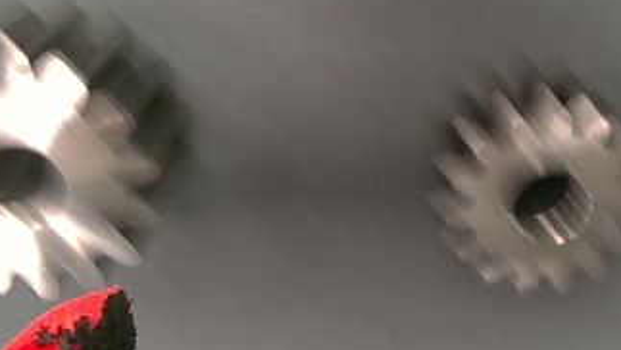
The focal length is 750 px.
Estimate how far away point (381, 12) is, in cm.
15.9
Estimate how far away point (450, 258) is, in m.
0.187
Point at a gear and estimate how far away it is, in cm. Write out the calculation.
Position in the image: (541, 200)
Endpoints: (467, 263), (607, 112)
Span in pixels = √((607 − 467)² + (263 − 112)²) = 206 px
Physical span ≈ 4.4 cm
Depth = focal length × physical span ÷ span in pixels = 750 × 4.4 ÷ 206 = 16.0 cm
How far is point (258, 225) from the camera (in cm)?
18.0
